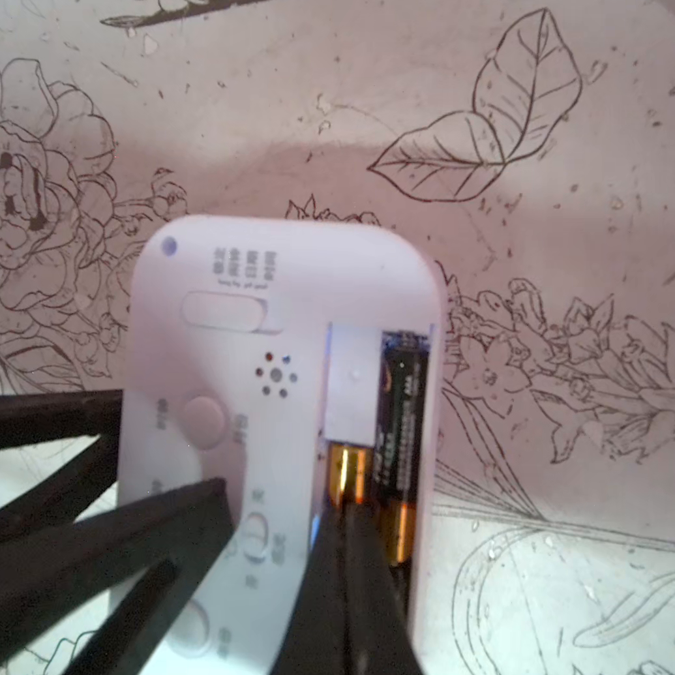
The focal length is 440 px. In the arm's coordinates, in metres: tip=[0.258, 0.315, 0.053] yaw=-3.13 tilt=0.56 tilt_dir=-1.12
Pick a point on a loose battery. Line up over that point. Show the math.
Loose battery: pixel (347, 466)
Where the gripper would land: (382, 462)
Offset right in the picture ≈ 0.000 m
Offset up in the picture ≈ 0.014 m
Picture right, in the arm's axes = (cos(yaw), sin(yaw)) = (cos(-3.13), sin(-3.13)) = (-1.000, -0.012)
Picture up, in the arm's axes = (-sin(yaw), cos(yaw)) = (0.012, -1.000)
Move = offset right × picture right + offset up × picture up = 0.000 × (-1.000, -0.012) + 0.014 × (0.012, -1.000) = (0.000, -0.014) m
Goal = tip + move = (0.258, 0.315) + (0.000, -0.014) = (0.258, 0.301) m
Distance to move = √(0.000² + (-0.014)²) = 0.014 m
Lined up before moving (within 0.02 m)? 0.014 < 0.02, so yes
